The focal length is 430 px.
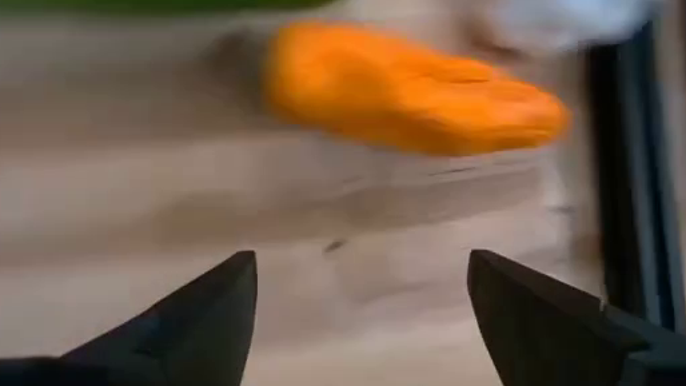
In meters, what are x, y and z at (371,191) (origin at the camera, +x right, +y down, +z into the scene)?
(0.012, -0.001, 0.182)

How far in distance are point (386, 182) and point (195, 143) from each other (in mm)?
79

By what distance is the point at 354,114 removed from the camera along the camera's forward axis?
0.154 metres

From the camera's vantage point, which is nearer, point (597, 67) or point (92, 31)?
point (92, 31)

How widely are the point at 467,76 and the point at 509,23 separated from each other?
0.103 feet

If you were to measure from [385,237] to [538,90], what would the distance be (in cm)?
8.3

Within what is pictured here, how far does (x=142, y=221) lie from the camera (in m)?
0.166

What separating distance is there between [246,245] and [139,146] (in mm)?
57

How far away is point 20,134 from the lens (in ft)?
0.520

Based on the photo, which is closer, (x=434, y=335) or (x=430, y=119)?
(x=430, y=119)

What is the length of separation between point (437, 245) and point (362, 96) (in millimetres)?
74

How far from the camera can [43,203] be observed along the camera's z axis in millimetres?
160

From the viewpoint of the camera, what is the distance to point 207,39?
6.69 inches

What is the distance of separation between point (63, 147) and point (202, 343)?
0.431 ft

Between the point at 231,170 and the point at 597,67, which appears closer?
the point at 231,170

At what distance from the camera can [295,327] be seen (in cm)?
17.7

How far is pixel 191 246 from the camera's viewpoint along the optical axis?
0.557 feet

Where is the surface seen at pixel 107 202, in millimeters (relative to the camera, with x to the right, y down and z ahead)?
(-91, 4, 164)

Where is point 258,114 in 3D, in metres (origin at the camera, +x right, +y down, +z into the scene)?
(-0.034, -0.032, 0.174)

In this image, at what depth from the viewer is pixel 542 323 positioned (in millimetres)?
77

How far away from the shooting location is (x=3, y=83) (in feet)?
0.516
